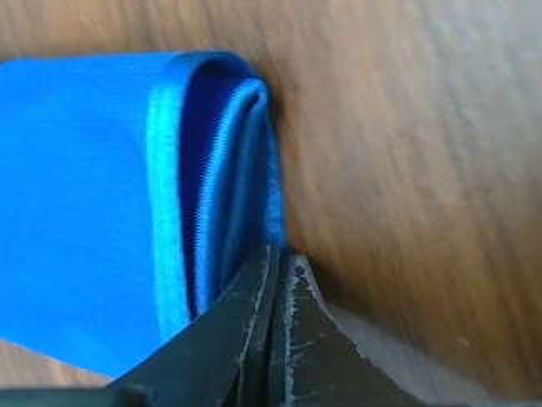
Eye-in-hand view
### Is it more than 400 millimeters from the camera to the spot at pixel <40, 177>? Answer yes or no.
No.

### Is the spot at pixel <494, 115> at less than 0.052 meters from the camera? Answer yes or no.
No.

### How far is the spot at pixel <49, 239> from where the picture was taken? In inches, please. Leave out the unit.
6.9

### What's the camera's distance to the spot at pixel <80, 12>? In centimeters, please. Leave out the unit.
18.0

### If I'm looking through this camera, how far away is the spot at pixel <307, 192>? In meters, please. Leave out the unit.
0.148

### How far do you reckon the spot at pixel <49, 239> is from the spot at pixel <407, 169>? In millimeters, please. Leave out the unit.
97

